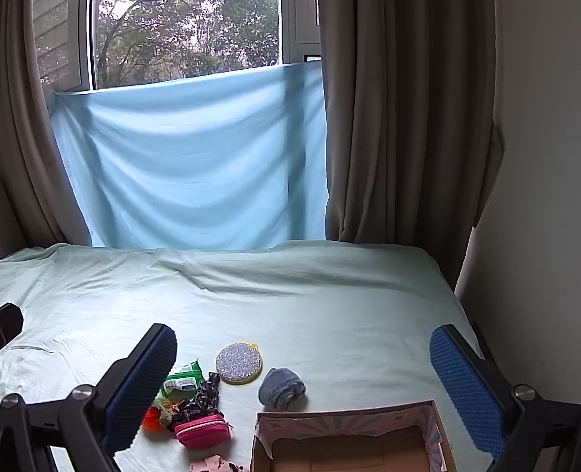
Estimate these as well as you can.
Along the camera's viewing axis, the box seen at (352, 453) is 17.3 inches out.
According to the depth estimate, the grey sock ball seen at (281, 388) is 20.5 inches from the camera.
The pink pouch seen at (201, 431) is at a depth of 17.6 inches.
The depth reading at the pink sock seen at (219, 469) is 15.7 inches.
